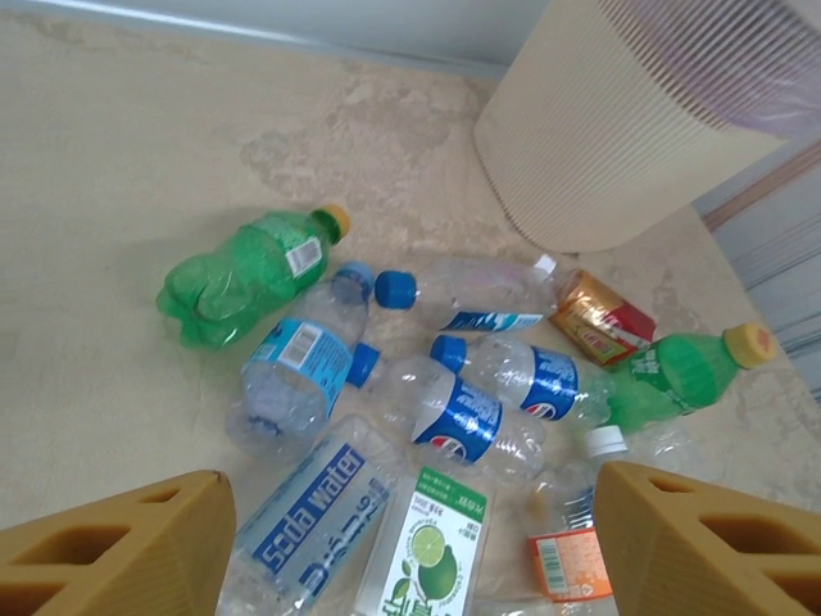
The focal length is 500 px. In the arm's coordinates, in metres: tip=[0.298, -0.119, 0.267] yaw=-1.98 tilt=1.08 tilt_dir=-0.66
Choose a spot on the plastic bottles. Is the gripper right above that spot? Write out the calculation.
Plastic bottles: at (462, 416)
Going straight down, the gripper lands at: (237, 569)
Offset right in the image ~ 0.130 m
Offset up in the image ~ 0.099 m
Image right, in the arm's axes = (cos(yaw), sin(yaw)) = (cos(-1.98), sin(-1.98)) = (-0.398, -0.917)
Image up, in the arm's axes = (-sin(yaw), cos(yaw)) = (0.917, -0.398)
Move = offset right * image right + offset up * image up = 0.130 * (-0.398, -0.917) + 0.099 * (0.917, -0.398) = (0.039, -0.159) m
New position = tip + move = (0.298, -0.119) + (0.039, -0.159) = (0.337, -0.278) m
Length of the move = sqrt(0.039**2 + (-0.159)**2) = 0.164 m
Lined up (within 0.02 m)? 0.164 >= 0.02, so no
